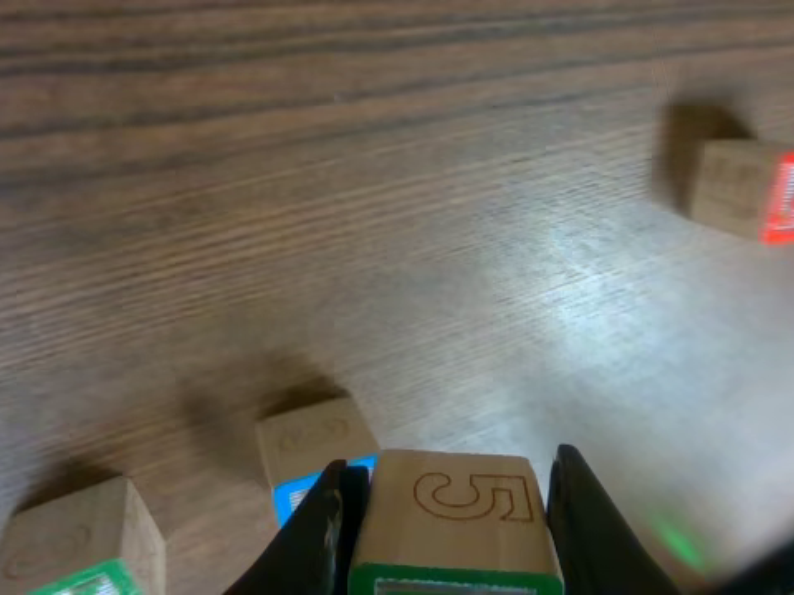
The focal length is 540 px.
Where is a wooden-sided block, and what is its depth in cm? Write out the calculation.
Pixel: (765, 182)
Opposite edges: (758, 239), (772, 142)
Apparent size = √((772 − 758)² + (239 − 142)²) = 98 px
Physical size ≈ 3.1 cm
Depth = focal length × physical size ÷ apparent size = 540 × 3.1 ÷ 98 = 17.1 cm
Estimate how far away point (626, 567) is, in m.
0.061
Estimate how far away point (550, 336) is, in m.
0.195
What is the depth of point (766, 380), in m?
0.269
